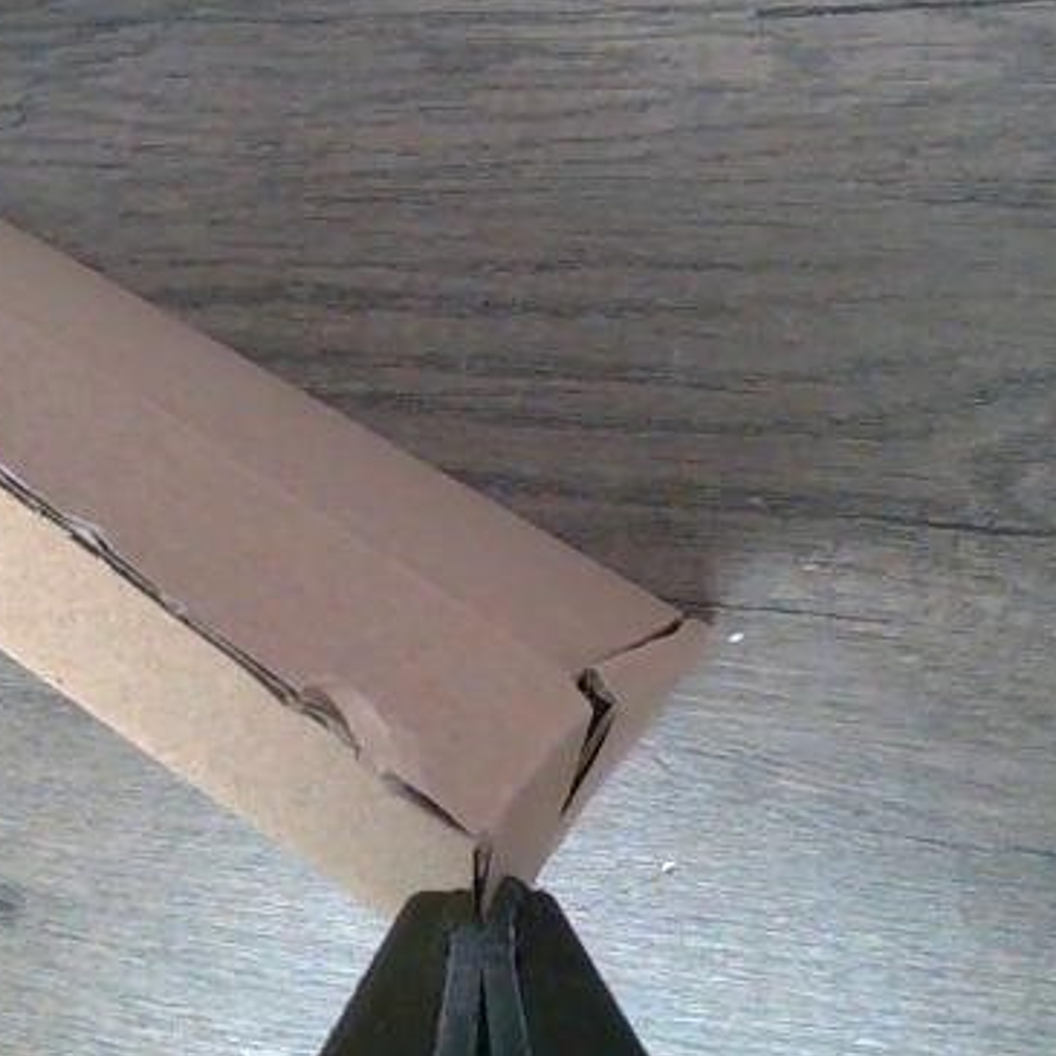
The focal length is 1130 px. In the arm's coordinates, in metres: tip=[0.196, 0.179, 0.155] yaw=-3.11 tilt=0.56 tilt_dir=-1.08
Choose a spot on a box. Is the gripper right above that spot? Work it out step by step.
Box: at (371, 661)
Spot straight below the gripper: (663, 757)
Error right in the picture ≈ -0.015 m
Error up in the picture ≈ 0.024 m
Picture right, in the arm's axes = (cos(yaw), sin(yaw)) = (cos(-3.11), sin(-3.11)) = (-1.000, -0.032)
Picture up, in the arm's axes = (-sin(yaw), cos(yaw)) = (0.032, -1.000)
Move = error right * picture right + error up * picture up = -0.015 * (-1.000, -0.032) + 0.024 * (0.032, -1.000) = (0.016, -0.024) m
Goal = tip + move = (0.196, 0.179) + (0.016, -0.024) = (0.212, 0.155) m
Length of the move = sqrt(0.016^2 + (-0.024)^2) = 0.029 m
Lined up (within 0.02 m)? 0.029 >= 0.02, so no
